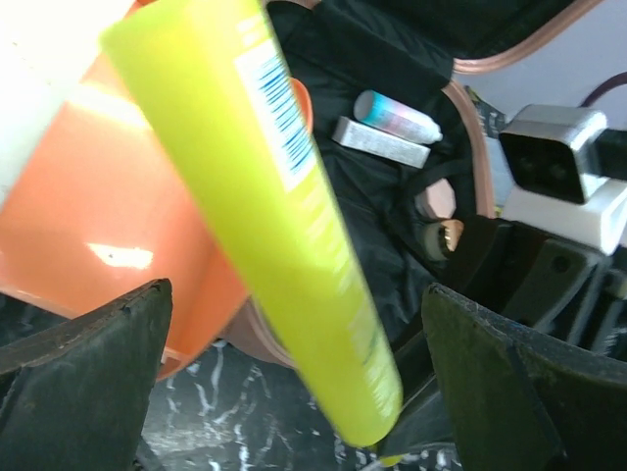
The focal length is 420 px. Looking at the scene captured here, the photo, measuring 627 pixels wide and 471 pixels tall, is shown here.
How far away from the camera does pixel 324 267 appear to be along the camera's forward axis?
0.131 metres

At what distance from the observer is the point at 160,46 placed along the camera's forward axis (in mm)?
90

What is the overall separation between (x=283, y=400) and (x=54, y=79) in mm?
410

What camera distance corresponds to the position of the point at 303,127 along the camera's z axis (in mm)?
120

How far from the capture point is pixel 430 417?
7.22 inches

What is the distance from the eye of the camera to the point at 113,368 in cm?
10.3

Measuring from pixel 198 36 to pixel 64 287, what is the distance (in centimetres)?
16.0

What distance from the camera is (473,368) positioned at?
0.352 feet

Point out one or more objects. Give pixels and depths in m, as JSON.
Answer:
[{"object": "yellow-green tube", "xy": [286, 226], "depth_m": 0.119}]

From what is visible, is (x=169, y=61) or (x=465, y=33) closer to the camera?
(x=169, y=61)

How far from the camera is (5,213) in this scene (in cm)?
18.9

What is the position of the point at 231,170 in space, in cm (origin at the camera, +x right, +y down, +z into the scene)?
(-2.1, -1.6, 10.7)

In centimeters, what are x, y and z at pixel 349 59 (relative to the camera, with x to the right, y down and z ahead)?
(4.6, -22.8, 55.0)

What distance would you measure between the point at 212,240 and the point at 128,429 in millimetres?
155

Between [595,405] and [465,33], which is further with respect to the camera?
[465,33]

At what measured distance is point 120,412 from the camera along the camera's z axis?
108mm

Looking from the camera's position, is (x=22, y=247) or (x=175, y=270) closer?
(x=22, y=247)

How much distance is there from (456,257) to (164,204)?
165 mm
